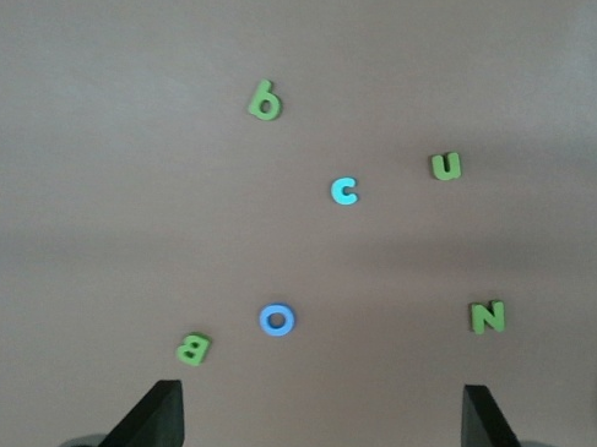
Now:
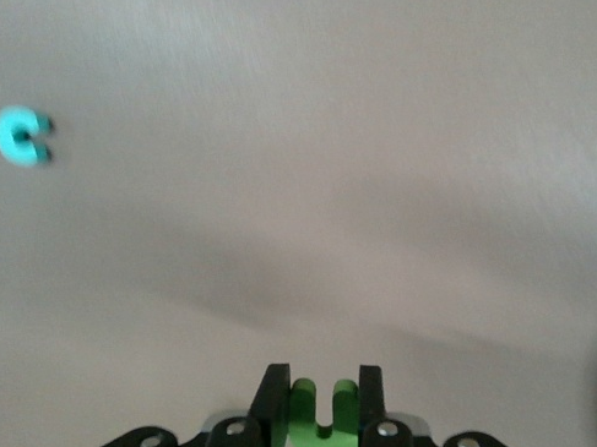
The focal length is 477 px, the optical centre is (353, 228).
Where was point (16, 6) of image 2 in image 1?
[326, 122]
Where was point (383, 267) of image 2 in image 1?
[535, 196]
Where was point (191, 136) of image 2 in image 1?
[427, 160]
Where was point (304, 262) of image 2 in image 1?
[496, 205]
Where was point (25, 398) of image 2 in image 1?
[363, 325]
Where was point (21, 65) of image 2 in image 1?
[333, 150]
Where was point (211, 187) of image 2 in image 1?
[442, 182]
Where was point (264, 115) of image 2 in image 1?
[461, 139]
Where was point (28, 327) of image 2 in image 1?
[359, 286]
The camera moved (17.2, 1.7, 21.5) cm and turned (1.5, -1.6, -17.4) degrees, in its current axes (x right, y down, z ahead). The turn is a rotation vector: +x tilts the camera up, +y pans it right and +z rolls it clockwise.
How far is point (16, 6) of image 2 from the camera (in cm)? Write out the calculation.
In image 1: (326, 122)
Lens distortion: small
With the camera's turn undone = (326, 122) rotated by (-1.5, 1.6, 17.4) degrees = (370, 134)
Shift in x = 370 − 16 = 354 px
Pixels from centre = 370 − 353 = 17 px
Depth = (focal length × move right − pixels from centre × move ahead) / shift = (477 × 17.2 − 17 × 21.5) / 354 = (8204.4 − 365.5) / 354 = 7838.9 / 354 = 22.1 cm
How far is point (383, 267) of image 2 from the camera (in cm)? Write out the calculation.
In image 1: (535, 196)
Lens distortion: small
With the camera's turn undone = (535, 196) rotated by (-1.5, 1.6, 17.4) degrees = (550, 267)
Shift in x = 550 − 383 = 167 px
Pixels from centre = 550 − 353 = 197 px
Depth = (focal length × move right − pixels from centre × move ahead) / shift = (477 × 17.2 − 197 × 21.5) / 167 = (8204.4 − 4235.5) / 167 = 3968.9 / 167 = 23.8 cm
